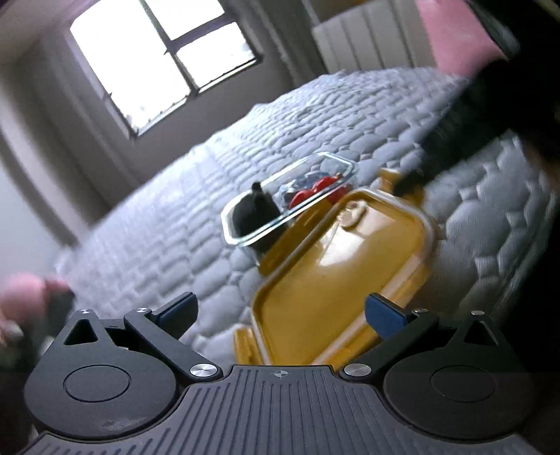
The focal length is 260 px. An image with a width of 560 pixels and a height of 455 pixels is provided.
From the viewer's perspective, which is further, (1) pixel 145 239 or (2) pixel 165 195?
(2) pixel 165 195

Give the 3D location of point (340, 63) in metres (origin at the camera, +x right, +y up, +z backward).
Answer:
(0.340, 0.944, -1.237)

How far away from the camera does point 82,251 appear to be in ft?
3.46

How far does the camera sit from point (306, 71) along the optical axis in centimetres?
195.6

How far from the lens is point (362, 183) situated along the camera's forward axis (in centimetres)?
37.4

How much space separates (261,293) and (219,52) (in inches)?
91.28

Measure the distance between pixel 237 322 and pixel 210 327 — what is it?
0.129 feet

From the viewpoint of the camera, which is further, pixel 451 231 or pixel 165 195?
pixel 165 195

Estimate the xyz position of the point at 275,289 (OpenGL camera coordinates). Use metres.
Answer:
(-0.005, -0.061, -0.268)

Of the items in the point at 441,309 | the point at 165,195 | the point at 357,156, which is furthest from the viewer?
the point at 165,195

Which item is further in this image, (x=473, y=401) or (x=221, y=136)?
(x=221, y=136)

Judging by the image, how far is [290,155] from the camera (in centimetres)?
59.5

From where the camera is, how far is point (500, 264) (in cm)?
17.8

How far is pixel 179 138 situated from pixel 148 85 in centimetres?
57.8

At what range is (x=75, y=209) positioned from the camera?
4.787 feet

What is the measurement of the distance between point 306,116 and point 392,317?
2.625ft

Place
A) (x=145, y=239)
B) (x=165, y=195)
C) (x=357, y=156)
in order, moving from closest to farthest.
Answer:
1. (x=357, y=156)
2. (x=145, y=239)
3. (x=165, y=195)

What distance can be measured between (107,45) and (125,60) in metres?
0.27

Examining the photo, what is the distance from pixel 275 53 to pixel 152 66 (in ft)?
3.54

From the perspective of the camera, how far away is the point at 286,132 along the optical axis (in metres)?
0.73

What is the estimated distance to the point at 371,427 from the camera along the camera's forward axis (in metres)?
0.04

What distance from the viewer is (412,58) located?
792mm

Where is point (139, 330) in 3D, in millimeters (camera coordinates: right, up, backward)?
(-48, -34, -76)
